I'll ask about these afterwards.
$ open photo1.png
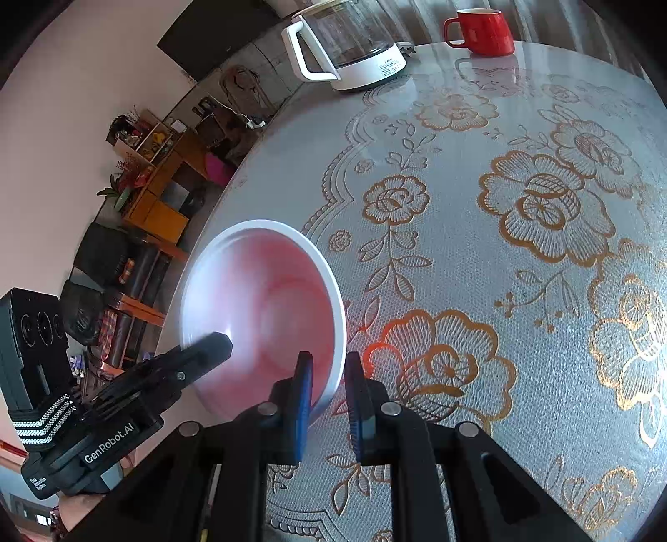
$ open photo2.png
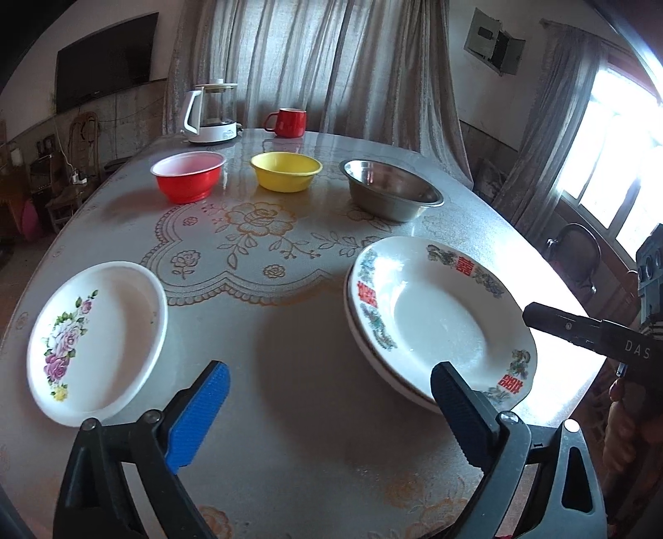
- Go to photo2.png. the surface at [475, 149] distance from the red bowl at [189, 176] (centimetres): 285.2
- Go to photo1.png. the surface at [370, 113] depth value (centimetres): 26.5
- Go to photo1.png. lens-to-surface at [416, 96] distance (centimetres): 23.8
